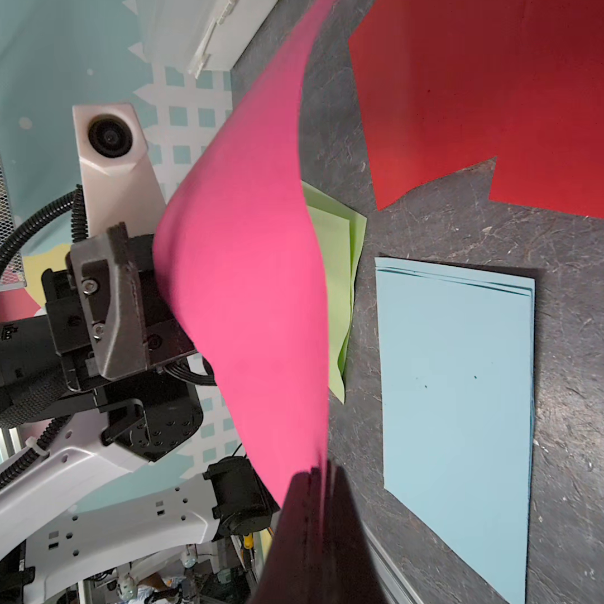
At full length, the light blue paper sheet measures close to 21.9 centimetres.
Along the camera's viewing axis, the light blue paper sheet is 27.4 centimetres out.
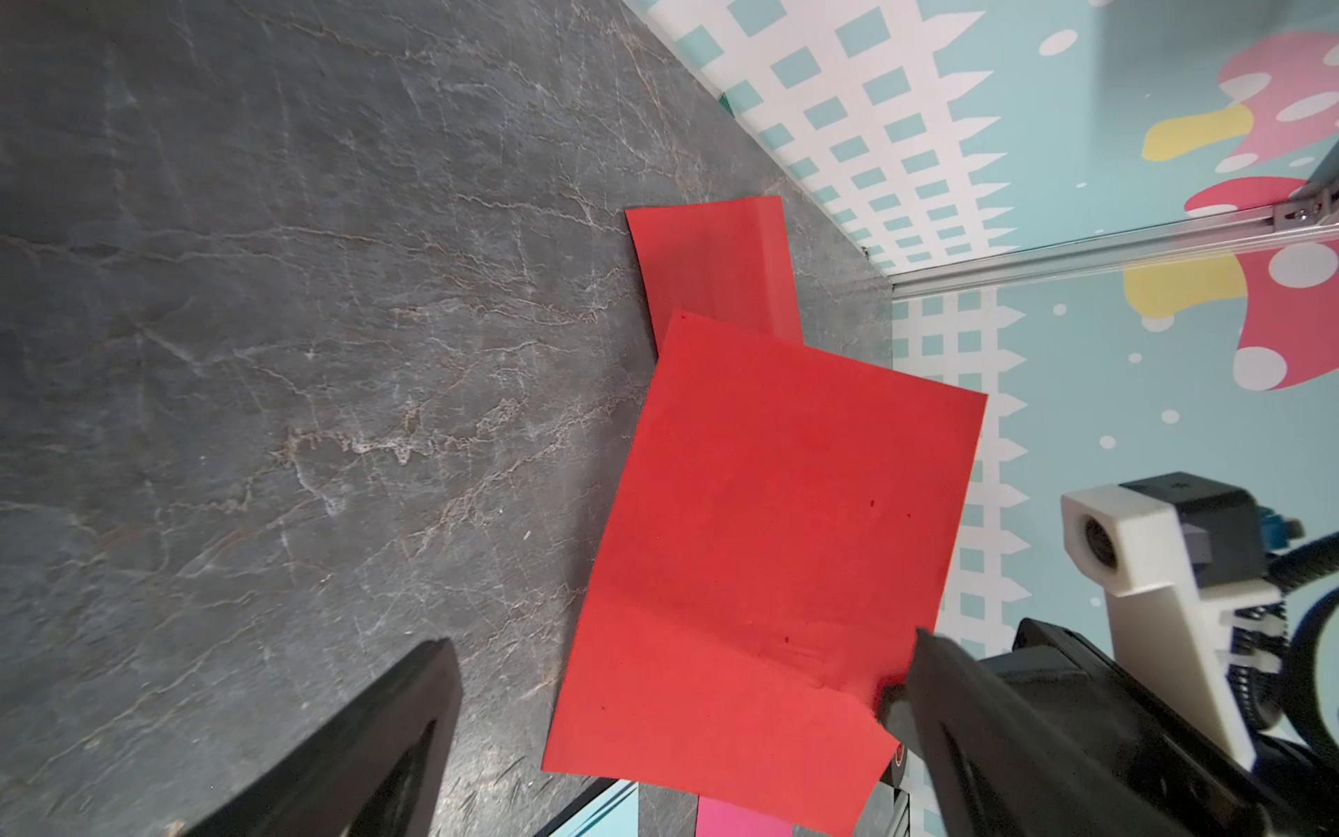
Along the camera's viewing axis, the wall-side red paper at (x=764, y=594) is 20.9 centimetres out.
